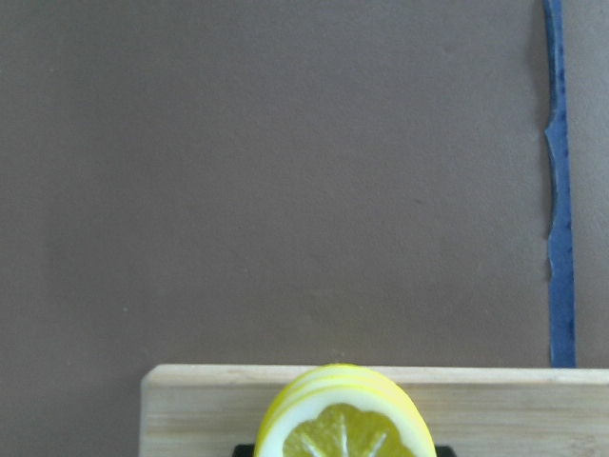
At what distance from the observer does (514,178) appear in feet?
0.579

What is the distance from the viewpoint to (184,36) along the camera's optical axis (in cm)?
17.7

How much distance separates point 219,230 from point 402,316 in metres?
0.079

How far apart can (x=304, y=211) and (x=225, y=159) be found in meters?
0.038

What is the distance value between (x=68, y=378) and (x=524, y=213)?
0.190 meters

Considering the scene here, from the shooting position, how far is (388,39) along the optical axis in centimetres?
17.8

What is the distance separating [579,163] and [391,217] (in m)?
0.079

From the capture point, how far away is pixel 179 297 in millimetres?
171

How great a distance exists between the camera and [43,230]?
171 millimetres

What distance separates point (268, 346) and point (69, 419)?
0.265ft

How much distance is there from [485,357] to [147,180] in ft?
0.492

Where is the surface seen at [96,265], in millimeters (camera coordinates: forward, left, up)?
(171, 81, -15)

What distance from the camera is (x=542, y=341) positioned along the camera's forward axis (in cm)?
17.3

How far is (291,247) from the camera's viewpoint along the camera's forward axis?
17.3 cm

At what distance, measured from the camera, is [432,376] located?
0.163m

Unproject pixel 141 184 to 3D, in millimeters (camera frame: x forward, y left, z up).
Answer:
(173, 65, 17)

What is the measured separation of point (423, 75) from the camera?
178 millimetres

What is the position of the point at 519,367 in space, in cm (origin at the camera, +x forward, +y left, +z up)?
(17.3, -8.4, -5.5)
